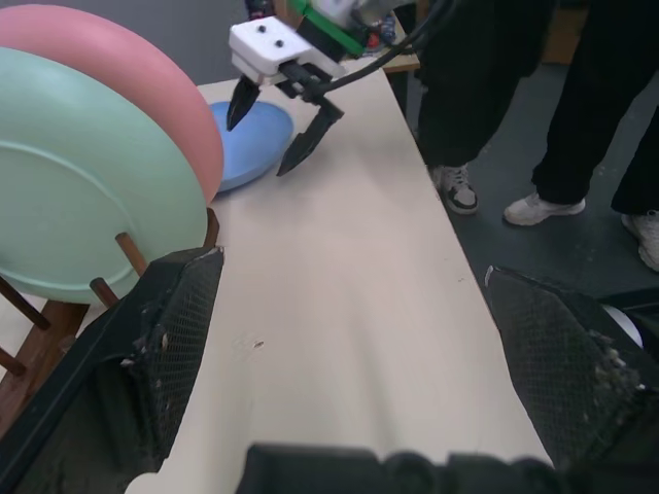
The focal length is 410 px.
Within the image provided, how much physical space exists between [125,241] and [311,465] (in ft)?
0.650

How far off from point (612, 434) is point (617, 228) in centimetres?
146.0

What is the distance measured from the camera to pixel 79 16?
0.225m

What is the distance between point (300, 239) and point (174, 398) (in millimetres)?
280

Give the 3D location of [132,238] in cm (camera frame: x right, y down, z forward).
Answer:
(-10.8, -0.6, 22.2)

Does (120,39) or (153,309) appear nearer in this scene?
(153,309)

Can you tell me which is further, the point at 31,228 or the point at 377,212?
the point at 377,212

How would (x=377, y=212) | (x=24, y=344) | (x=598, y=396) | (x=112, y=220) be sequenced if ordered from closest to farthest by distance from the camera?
1. (x=598, y=396)
2. (x=112, y=220)
3. (x=24, y=344)
4. (x=377, y=212)

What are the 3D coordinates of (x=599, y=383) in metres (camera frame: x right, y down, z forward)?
(0.042, 0.021, 0.063)

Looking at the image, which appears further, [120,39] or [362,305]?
[362,305]

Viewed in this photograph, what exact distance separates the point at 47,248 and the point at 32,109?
82 mm

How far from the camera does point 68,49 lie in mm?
215

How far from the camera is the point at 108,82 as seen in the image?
22.6 centimetres

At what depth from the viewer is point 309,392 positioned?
0.805ft

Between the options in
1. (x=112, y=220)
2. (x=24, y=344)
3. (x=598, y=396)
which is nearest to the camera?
(x=598, y=396)

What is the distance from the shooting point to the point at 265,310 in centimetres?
29.7

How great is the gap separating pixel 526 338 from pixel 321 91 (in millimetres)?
283

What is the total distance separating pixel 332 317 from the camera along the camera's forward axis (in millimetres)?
285

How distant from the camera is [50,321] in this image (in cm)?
28.2

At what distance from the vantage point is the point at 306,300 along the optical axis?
0.983ft

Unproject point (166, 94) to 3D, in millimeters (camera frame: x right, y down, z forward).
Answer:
(-98, -94, 244)

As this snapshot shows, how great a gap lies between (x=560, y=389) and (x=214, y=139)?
260 millimetres

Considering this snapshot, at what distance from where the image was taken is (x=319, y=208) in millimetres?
375
